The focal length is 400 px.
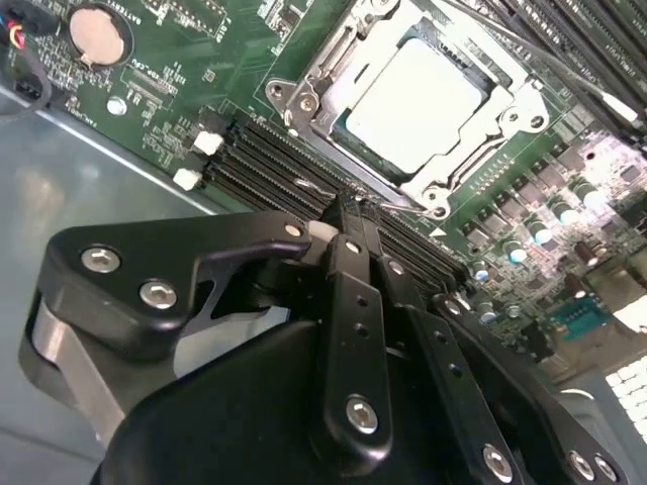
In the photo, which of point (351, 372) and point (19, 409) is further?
point (19, 409)

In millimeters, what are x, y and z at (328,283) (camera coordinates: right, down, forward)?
(2, 10, 99)

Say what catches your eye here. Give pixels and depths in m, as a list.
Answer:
- coin battery [97,33]: 0.149 m
- cpu cover [308,82]: 0.157 m
- thin locking lever rod [566,66]: 0.153 m

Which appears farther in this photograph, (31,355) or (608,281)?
(608,281)

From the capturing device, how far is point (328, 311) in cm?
8.7

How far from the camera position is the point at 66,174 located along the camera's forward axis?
15.6cm

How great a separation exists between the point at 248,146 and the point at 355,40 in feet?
0.201

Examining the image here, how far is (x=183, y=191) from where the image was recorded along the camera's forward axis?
188mm

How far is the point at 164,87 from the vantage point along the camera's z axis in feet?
0.542

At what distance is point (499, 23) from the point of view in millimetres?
146

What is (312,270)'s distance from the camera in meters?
0.112

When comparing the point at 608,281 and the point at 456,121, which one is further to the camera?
the point at 608,281

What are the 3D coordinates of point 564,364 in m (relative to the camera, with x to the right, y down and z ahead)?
(0.133, 0.068, 0.217)

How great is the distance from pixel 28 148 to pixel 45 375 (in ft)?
0.376

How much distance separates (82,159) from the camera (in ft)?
0.543

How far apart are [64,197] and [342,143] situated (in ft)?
0.373

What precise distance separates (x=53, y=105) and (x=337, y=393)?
0.177 metres

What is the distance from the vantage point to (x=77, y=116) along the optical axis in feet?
0.570
